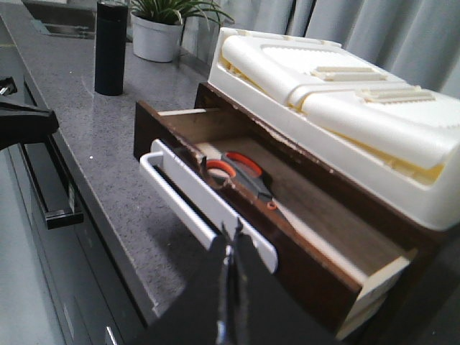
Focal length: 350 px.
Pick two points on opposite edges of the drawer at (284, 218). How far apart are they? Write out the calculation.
Actual span ≈ 32.0 cm
Endpoints: (135, 115), (388, 289)
Apparent span = √((388 − 135)² + (289 − 115)²) = 307 px
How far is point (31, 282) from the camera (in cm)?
134.3
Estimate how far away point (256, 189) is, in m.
0.408
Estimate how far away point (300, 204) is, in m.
0.420
